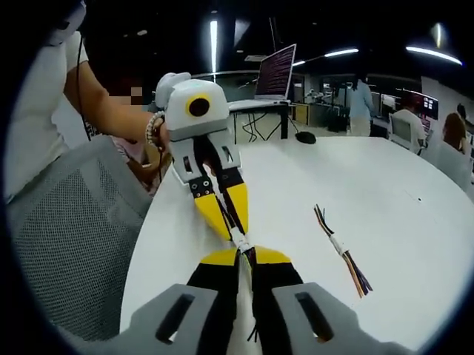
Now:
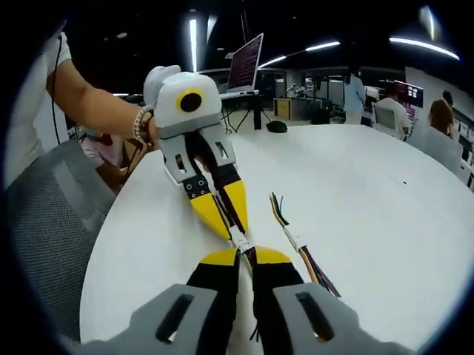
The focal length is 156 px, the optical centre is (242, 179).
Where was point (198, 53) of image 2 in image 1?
[218, 54]
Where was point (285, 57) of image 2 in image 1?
[304, 62]
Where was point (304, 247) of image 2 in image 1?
[347, 252]
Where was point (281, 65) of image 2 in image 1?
[299, 70]
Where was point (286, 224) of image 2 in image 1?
[332, 233]
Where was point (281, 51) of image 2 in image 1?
[300, 56]
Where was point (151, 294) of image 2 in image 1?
hidden
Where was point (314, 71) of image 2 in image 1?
[332, 77]
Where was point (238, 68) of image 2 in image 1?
[268, 76]
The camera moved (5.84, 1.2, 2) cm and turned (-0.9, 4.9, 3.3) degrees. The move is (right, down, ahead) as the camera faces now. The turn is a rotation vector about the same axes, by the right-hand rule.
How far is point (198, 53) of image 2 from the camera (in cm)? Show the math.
Match in image 1: (218, 54)
Lens distortion: too large to triangulate
Estimated depth ≈ 367.2 cm
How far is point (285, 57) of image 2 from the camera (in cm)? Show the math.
Match in image 1: (304, 62)
Lens distortion: too large to triangulate
Estimated depth ≈ 422.1 cm
